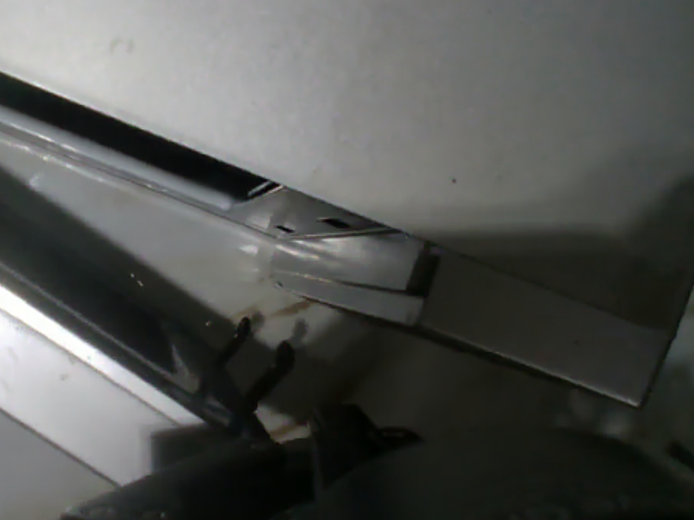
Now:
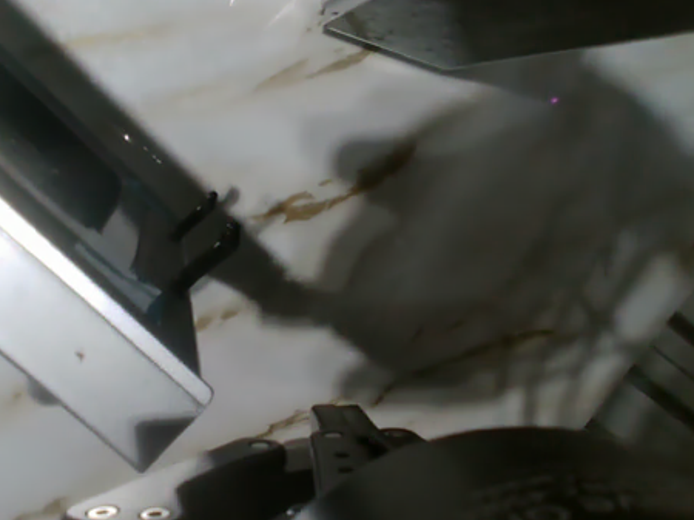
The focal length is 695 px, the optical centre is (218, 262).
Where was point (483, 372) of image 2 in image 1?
out of view
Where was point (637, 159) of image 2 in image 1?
[555, 405]
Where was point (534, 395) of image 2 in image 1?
out of view
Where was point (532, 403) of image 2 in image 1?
out of view
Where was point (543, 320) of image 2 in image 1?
out of view
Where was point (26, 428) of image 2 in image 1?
out of view
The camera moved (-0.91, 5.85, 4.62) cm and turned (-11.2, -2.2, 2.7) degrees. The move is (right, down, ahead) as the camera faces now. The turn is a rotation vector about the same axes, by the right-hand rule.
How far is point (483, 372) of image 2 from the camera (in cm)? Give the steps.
Match in image 1: out of view, so can't triangulate
Depth: about 47.2 cm
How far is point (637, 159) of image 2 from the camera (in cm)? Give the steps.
Match in image 1: (555, 405)
Lens distortion: small
Without the rotation = (555, 405) rotated by (11.2, 2.2, -2.7) degrees = (585, 252)
Disparity in y = 252 - 159 = 93 px
Pixels from centre = 252 - 262 = -10 px
Depth = (focal length * move down - pixels from centre * move ahead) / disparity = (695 * 5.85 - (-10) * 4.62) / 93 = (4065.75 - (-46.2)) / 93 = 4111.95 / 93 = 44.2 cm
